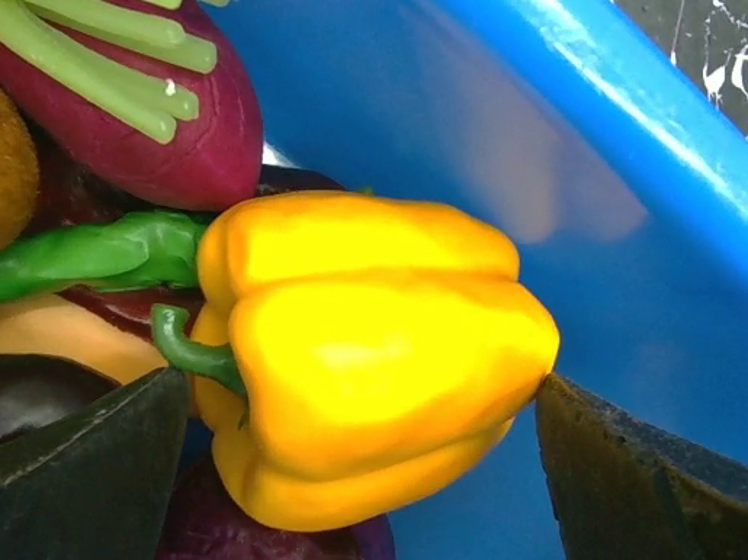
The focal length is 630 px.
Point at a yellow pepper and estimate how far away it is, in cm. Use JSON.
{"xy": [366, 351], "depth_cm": 11.7}
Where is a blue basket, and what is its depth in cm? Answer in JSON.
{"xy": [465, 87], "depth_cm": 10.5}
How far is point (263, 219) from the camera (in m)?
0.126
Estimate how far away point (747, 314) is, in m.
0.116
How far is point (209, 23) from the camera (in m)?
0.130
